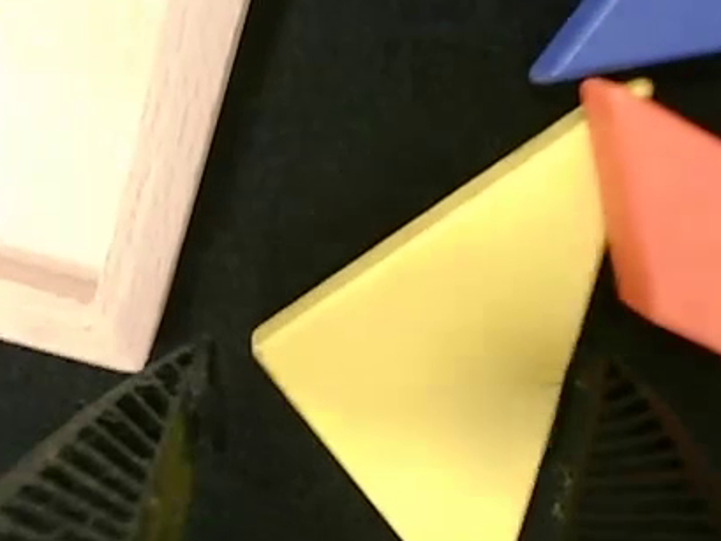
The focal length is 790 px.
* **pixel (189, 90) camera distance (cm):** 12
* **the yellow triangle near (445, 376) camera distance (cm):** 13
* **pixel (665, 247) camera distance (cm):** 12
* **pixel (566, 94) camera distance (cm):** 12
